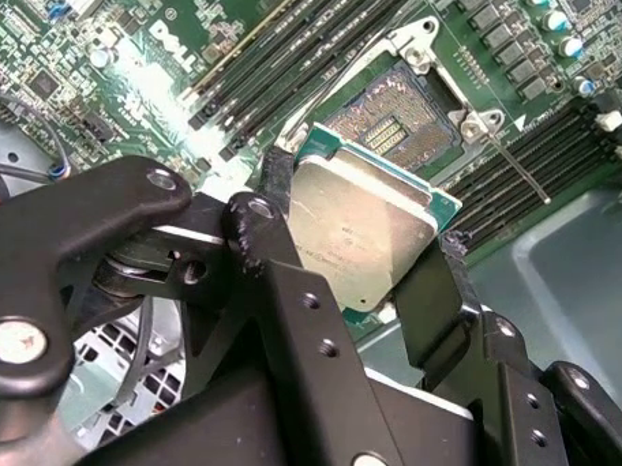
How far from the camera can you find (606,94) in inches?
9.63

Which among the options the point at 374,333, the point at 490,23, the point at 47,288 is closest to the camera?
the point at 47,288

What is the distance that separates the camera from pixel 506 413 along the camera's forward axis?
89 mm

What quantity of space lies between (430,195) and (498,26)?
5.60 inches

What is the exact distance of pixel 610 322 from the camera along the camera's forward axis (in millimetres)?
213

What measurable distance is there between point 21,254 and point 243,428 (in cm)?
3.9

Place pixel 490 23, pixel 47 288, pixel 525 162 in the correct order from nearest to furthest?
pixel 47 288, pixel 490 23, pixel 525 162

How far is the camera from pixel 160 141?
283mm

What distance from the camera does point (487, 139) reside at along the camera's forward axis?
270mm

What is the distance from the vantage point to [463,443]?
0.086 metres

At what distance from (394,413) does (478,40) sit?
21.6cm

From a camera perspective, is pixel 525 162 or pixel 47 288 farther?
pixel 525 162

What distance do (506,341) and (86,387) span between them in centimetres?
20.5

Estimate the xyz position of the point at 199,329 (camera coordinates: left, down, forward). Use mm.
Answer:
(24, 20, 115)

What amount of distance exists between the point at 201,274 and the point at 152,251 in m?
0.011

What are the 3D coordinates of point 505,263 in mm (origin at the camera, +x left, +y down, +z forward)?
(-105, 17, 288)

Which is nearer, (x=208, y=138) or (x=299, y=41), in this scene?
(x=299, y=41)

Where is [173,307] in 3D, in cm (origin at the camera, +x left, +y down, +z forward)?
(8.7, 4.7, 34.3)

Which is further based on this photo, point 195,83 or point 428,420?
point 195,83

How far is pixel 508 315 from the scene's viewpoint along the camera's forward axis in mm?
256

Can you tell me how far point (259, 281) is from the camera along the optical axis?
0.298 feet

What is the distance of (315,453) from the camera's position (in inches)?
2.51

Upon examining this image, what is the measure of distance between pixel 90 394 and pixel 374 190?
18.4 cm
